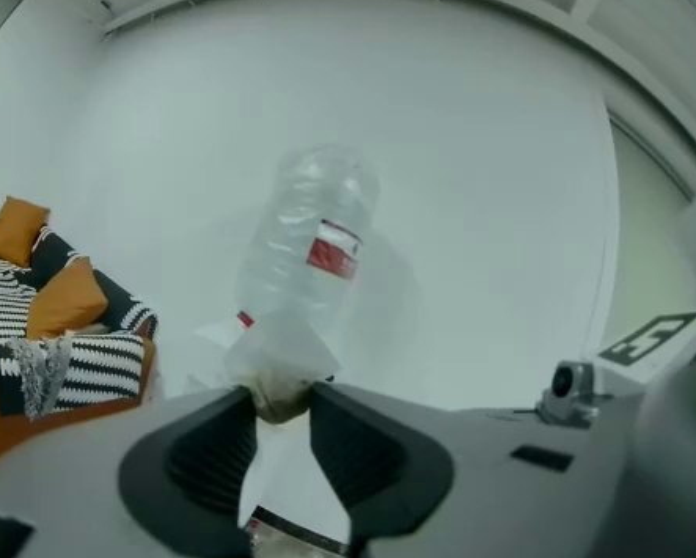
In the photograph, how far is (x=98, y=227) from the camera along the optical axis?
2.618ft

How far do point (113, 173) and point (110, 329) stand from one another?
876 millimetres

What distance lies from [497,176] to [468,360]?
61.8 centimetres

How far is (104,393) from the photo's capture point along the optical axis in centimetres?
46.8

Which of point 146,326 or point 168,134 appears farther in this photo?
point 168,134

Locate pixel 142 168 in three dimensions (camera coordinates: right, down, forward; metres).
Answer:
(-0.978, -0.551, 0.810)

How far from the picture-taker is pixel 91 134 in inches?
33.33

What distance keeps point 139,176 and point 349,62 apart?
3.700 ft

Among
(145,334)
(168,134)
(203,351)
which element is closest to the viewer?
(203,351)

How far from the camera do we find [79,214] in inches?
31.77

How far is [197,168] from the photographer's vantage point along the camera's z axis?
2.617 ft

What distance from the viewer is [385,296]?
2.436ft

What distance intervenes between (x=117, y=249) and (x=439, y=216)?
4.531 feet

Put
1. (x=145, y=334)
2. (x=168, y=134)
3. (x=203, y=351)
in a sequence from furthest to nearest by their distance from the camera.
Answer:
(x=168, y=134)
(x=145, y=334)
(x=203, y=351)

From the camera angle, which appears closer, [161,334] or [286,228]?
[286,228]

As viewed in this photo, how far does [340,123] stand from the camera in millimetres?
792

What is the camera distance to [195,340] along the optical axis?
0.428 metres

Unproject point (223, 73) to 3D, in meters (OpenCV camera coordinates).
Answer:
(-0.556, -1.040, 0.834)

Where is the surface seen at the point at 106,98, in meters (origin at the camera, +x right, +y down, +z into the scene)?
(-1.655, -1.348, 0.867)

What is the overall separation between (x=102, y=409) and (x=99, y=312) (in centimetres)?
36.2

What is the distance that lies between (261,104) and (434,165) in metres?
0.733

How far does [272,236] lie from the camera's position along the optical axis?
48.1cm

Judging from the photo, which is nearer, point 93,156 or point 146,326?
point 146,326
